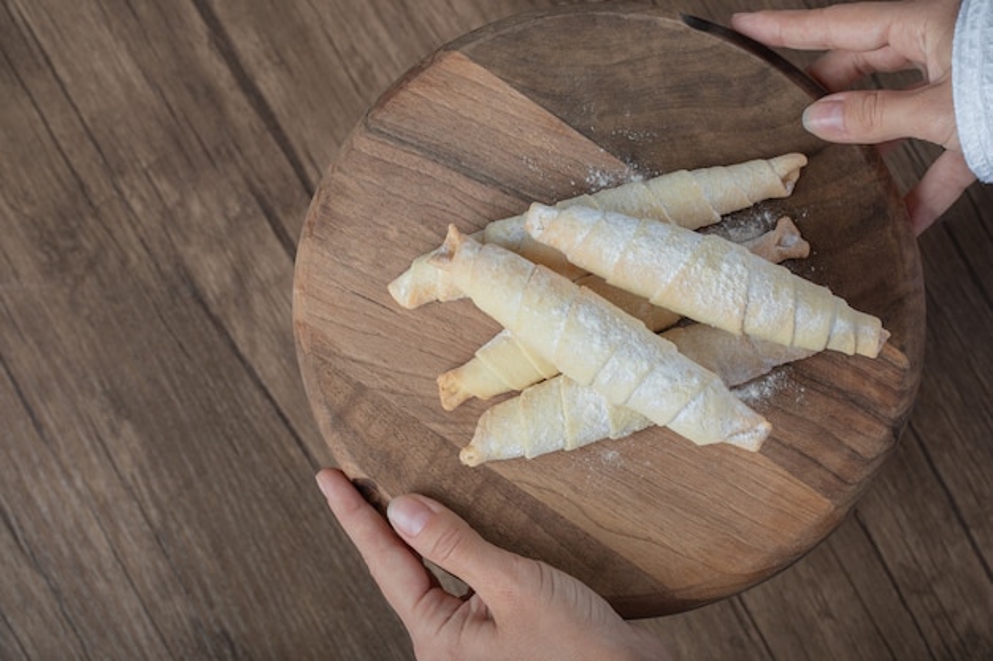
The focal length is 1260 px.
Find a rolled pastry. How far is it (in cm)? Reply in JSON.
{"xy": [627, 198], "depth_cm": 50.8}
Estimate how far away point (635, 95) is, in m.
0.52
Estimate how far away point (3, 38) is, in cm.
67.1
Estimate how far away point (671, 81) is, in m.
0.52
